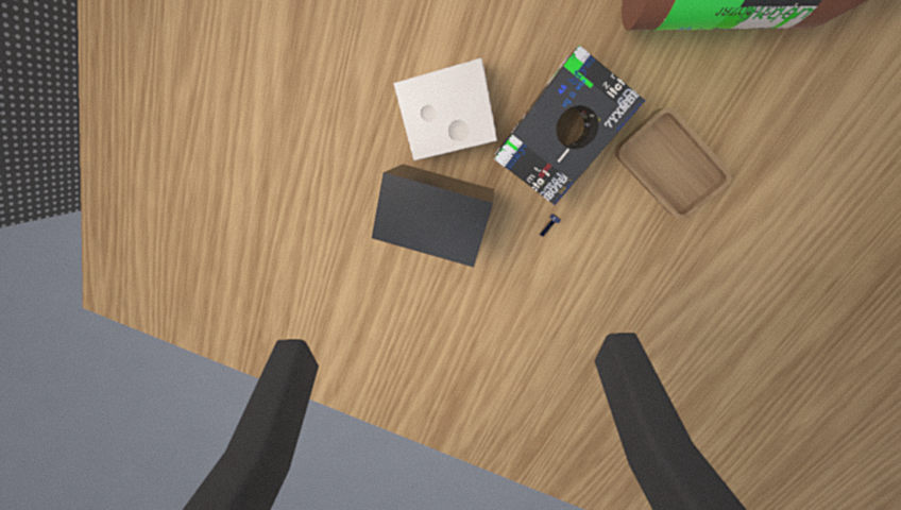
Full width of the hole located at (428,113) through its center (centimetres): 1 centimetre
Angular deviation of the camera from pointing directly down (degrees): 21 deg
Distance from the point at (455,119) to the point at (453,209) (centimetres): 6 centimetres
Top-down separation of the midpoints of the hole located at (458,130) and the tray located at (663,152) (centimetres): 16 centimetres
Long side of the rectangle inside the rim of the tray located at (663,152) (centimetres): 7 centimetres
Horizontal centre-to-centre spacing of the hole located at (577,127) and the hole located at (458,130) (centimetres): 8 centimetres
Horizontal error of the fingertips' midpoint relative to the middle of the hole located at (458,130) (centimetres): 6 centimetres
